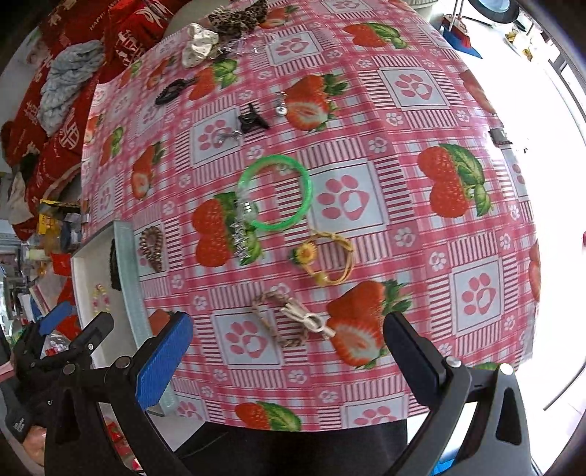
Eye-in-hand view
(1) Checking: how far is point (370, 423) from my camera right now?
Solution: 188 mm
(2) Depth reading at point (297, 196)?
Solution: 218 mm
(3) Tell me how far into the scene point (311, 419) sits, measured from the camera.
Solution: 206 mm
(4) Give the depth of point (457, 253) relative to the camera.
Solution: 175 mm
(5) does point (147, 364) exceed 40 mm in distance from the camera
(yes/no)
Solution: Yes
